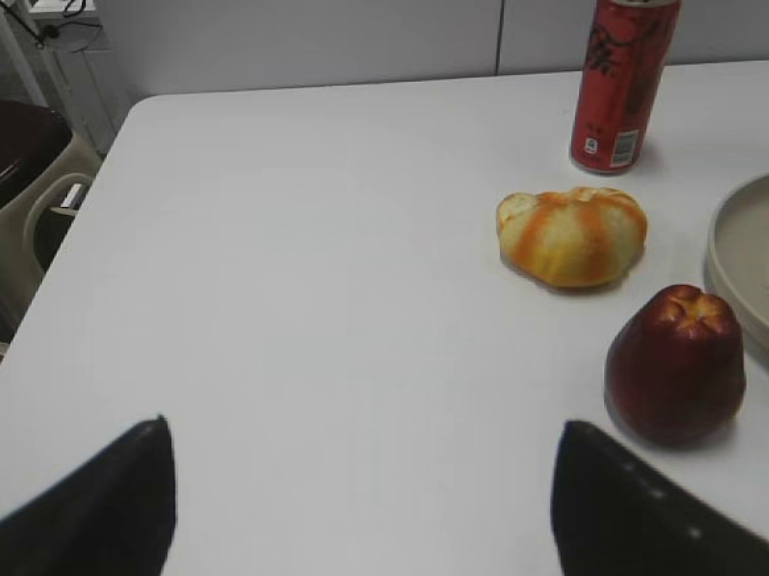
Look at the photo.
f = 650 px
Would at least one of these be false in the camera view: 'the apple is left of the gripper', 'the gripper is right of the apple'?
Options: no | yes
Answer: yes
With col = int(2 * x / width), which index would the apple get, column 0 or column 1?
Options: column 1 | column 0
Answer: column 1
